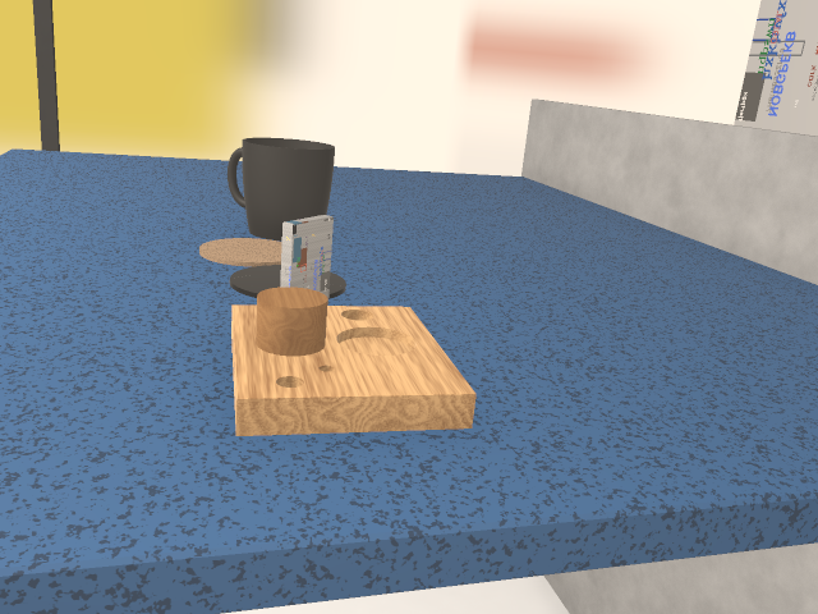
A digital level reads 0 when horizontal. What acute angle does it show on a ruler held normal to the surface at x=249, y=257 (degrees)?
88 deg.
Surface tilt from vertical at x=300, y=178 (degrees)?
3 deg.
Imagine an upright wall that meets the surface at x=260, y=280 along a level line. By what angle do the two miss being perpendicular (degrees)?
0 deg.
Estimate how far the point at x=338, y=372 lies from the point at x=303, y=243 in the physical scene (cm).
16 cm.
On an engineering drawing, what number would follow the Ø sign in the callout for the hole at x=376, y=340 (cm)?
5 cm.
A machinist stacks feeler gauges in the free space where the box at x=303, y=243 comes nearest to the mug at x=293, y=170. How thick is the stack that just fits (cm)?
20 cm.
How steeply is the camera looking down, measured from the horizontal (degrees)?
18 deg.
